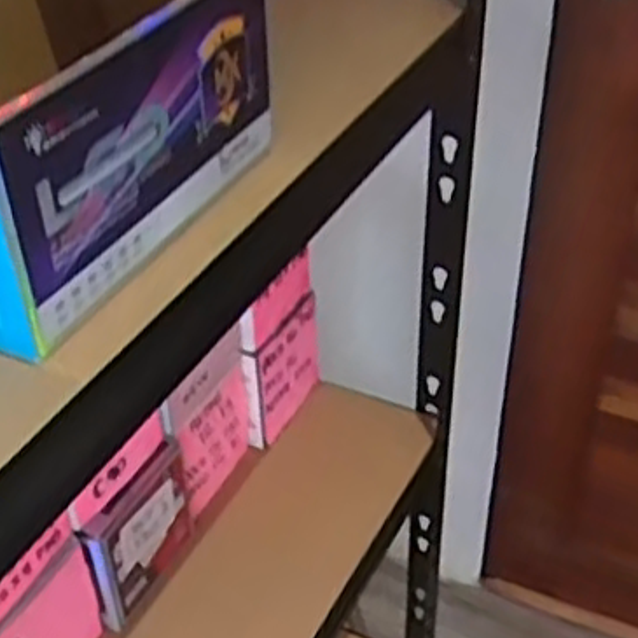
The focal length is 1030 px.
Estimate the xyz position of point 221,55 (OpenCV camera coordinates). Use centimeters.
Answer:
(-3.9, -10.4, 40.9)

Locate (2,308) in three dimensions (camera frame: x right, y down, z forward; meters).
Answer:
(-0.108, -0.003, 0.351)

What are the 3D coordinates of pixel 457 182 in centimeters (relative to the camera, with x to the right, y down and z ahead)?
(9.1, -8.9, 68.2)

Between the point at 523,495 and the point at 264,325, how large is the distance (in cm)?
89.3

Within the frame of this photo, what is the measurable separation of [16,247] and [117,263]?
0.06m

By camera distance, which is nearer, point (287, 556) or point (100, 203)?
point (100, 203)

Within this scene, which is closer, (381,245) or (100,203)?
(100,203)

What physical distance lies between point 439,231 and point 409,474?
0.754ft

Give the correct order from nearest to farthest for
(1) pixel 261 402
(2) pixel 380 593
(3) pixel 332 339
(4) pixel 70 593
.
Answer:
1. (4) pixel 70 593
2. (1) pixel 261 402
3. (3) pixel 332 339
4. (2) pixel 380 593

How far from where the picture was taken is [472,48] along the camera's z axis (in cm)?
59.8

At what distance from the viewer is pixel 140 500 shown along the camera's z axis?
66.4 cm

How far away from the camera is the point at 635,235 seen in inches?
48.06

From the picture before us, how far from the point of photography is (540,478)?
1.50 m

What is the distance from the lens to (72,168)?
34.7 centimetres

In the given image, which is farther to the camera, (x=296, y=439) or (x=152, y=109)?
(x=296, y=439)

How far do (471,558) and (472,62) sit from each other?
3.847 ft

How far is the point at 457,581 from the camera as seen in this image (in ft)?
5.52

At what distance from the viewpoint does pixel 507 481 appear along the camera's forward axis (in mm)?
1532

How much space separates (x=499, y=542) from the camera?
1.63 m

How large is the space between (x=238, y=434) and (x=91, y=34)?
1.234ft

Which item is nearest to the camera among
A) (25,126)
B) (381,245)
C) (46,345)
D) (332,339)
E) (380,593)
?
(25,126)

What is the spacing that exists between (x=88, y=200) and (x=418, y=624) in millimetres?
770

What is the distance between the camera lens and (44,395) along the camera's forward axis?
1.156 ft
